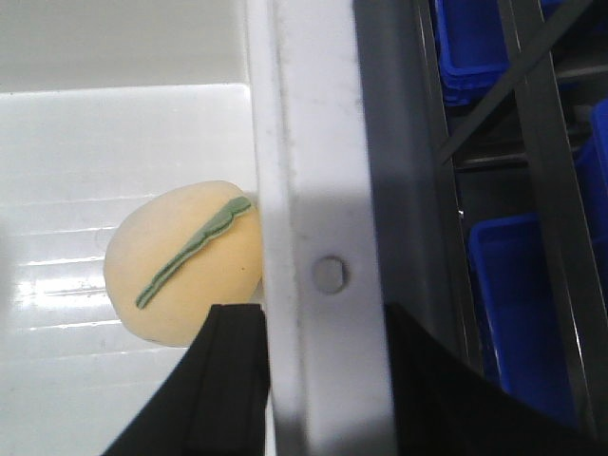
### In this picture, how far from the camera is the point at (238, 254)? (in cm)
24.0 cm.

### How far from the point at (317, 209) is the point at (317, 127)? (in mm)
Estimated: 16 mm.

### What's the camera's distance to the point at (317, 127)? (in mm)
Approximately 90 mm.

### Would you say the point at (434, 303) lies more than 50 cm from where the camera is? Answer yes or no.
Yes.

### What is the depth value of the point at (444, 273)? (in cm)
102.6 cm.

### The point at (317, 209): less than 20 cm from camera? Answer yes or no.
Yes.

